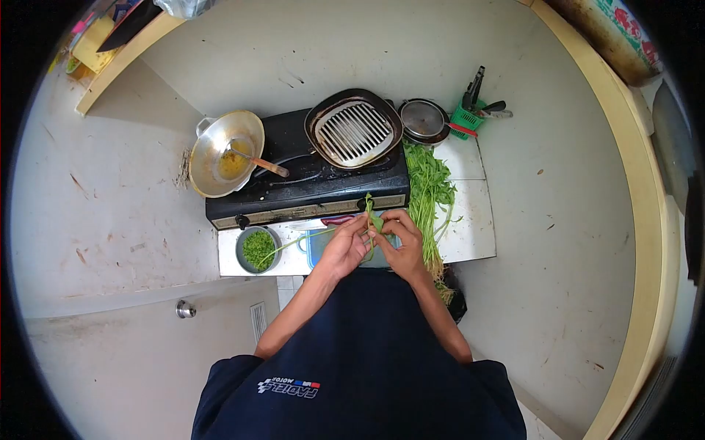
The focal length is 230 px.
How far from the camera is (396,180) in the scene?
671 mm

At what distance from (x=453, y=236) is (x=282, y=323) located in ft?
2.08

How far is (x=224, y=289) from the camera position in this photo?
912 mm

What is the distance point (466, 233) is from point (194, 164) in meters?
1.00

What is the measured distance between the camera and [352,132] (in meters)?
0.66

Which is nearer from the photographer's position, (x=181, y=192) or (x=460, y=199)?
(x=181, y=192)

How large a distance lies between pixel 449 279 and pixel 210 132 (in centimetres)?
131.5

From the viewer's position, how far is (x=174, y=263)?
526 millimetres

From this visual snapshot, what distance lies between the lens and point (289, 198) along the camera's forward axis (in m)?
0.68

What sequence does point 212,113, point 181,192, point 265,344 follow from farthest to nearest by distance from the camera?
point 212,113
point 181,192
point 265,344

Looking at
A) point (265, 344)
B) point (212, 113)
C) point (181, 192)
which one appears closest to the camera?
point (265, 344)

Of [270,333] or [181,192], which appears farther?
[181,192]

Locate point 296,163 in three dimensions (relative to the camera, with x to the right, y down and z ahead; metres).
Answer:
(-0.194, -0.206, 0.674)

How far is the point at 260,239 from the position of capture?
0.75 m

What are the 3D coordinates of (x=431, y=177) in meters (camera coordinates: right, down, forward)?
(0.255, -0.177, 0.742)

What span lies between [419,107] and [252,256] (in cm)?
83.5

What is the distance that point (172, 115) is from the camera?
0.49m

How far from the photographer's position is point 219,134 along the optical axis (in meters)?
0.64

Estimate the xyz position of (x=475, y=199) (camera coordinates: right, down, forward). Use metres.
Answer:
(0.456, -0.111, 0.786)

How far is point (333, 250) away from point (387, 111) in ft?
1.62

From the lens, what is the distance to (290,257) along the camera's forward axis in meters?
0.78

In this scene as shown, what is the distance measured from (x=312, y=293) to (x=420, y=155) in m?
0.59

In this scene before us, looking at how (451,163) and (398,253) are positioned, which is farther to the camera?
(451,163)
